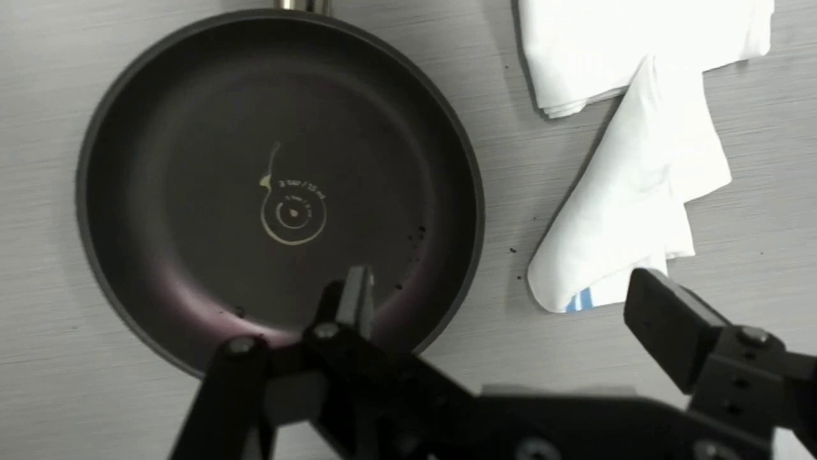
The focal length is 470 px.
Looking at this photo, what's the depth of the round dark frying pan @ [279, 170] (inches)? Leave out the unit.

16.2

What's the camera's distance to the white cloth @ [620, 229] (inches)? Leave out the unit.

15.3

